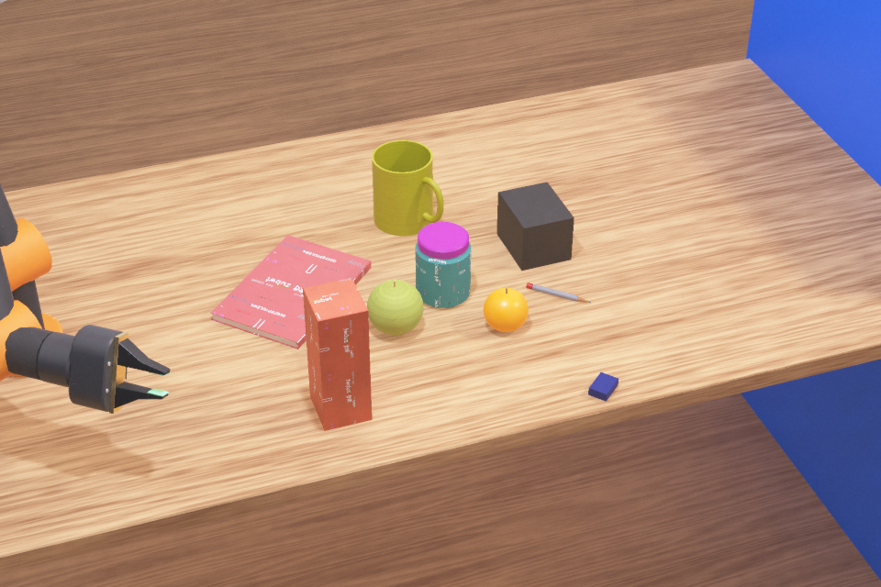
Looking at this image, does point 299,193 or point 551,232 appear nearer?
point 551,232

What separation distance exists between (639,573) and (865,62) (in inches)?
37.36

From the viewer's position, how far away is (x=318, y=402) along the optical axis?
191.8cm

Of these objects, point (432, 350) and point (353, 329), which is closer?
point (353, 329)

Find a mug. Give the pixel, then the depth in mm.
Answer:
(404, 188), 2202 mm

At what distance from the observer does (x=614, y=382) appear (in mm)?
1978

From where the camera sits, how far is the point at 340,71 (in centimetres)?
398.8

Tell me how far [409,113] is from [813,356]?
76.97 inches

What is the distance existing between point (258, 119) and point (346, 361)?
2.034 m

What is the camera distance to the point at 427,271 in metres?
2.080

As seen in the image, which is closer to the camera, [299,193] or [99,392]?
[99,392]

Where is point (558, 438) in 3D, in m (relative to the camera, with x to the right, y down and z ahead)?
(0.227, 0.279, 2.890)

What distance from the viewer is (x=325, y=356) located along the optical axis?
6.058 ft

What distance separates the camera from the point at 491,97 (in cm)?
388.6

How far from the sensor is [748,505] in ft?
9.029

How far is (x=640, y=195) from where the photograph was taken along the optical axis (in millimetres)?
2340

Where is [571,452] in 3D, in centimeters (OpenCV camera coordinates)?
(24.9, 30.3, 286.0)

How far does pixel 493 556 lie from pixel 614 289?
2.309 feet

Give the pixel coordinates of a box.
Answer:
[338,353]
